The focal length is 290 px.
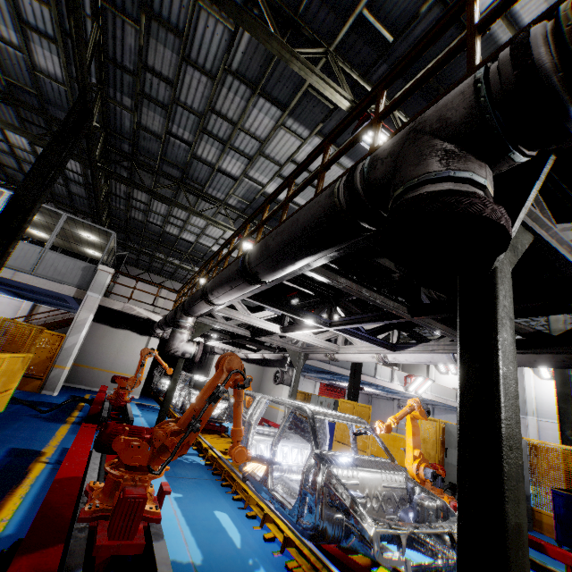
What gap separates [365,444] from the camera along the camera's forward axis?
35.3 ft

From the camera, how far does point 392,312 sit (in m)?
4.19

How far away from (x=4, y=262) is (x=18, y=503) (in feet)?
17.5

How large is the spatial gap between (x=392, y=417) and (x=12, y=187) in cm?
2074

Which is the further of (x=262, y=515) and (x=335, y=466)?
(x=262, y=515)

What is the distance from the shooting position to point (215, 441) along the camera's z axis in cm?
878

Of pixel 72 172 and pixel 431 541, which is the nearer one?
pixel 431 541

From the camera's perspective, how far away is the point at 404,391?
20.8 meters

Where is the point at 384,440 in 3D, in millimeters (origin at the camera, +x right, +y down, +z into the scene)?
(3502, 5466, 10141)

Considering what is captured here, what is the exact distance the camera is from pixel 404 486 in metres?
4.19

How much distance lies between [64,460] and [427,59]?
31.2ft

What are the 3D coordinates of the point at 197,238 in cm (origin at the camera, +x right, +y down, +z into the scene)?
(-521, -280, 1677)

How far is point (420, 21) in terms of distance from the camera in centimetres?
559

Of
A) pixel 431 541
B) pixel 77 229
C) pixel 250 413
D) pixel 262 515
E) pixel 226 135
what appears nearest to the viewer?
pixel 431 541

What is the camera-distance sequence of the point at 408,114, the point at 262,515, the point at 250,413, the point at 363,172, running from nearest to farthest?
the point at 363,172, the point at 262,515, the point at 250,413, the point at 408,114

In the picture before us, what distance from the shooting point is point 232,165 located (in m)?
10.5

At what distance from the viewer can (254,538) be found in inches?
159

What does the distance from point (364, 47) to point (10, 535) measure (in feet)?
31.4

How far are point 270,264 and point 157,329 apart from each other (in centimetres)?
1034

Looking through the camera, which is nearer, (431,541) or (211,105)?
(431,541)

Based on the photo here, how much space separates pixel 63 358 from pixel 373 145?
13521mm

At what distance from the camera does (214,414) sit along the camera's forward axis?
1058 centimetres

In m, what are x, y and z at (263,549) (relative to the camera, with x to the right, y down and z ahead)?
(-0.31, 3.53, 3.84)
